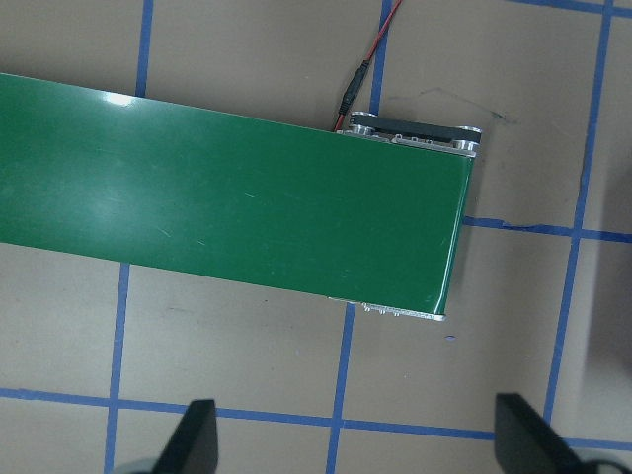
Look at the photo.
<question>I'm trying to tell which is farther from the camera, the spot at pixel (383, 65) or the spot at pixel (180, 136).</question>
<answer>The spot at pixel (383, 65)</answer>
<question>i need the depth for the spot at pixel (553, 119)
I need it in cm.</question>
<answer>49.2 cm</answer>
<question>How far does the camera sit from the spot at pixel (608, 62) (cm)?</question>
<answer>48.9 cm</answer>
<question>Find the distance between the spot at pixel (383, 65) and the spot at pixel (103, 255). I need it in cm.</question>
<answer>33.7 cm</answer>
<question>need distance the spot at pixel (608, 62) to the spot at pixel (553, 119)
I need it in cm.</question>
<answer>8.6 cm</answer>
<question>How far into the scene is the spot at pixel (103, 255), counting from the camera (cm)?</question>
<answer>42.2 cm</answer>
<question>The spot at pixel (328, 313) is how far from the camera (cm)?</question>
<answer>49.9 cm</answer>
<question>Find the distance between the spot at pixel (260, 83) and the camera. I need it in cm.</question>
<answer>47.6 cm</answer>
